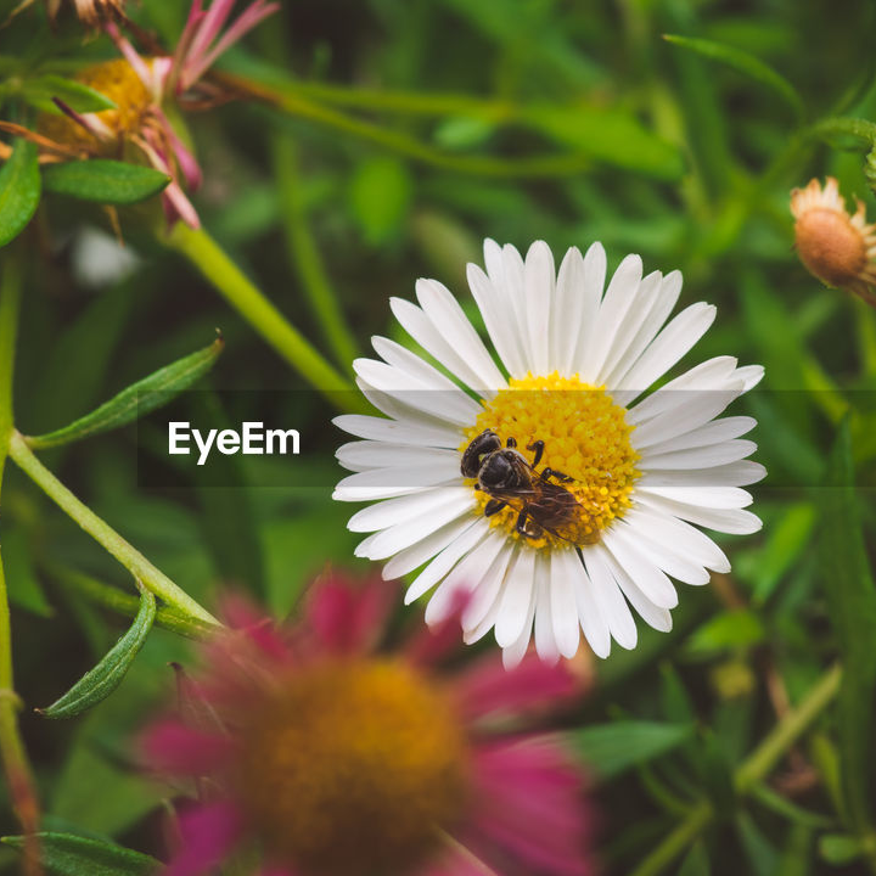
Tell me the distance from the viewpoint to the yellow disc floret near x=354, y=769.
approx. 0.064 meters
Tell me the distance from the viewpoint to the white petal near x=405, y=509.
approx. 0.079 meters
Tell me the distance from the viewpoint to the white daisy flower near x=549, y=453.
approx. 0.080 meters
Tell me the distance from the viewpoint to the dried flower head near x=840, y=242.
approx. 0.076 meters
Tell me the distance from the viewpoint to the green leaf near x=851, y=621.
approx. 0.080 meters
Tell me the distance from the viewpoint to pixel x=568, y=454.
approx. 0.080 meters
